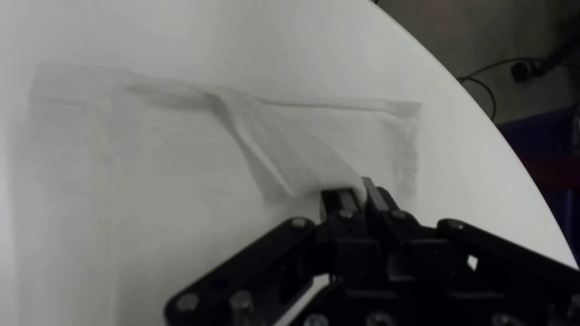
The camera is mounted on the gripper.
### What is the distance between the spot at (x=327, y=60) and the towel at (x=294, y=154), measured point to point (inches)? Roughly is fine.
3 inches

### At what distance from the camera does the spot at (x=93, y=194) appear (inches)? Roughly is fine.
7 inches

### For my depth test, please say which of the spot at (x=200, y=303) and the towel at (x=294, y=154) is the farther object.
the towel at (x=294, y=154)

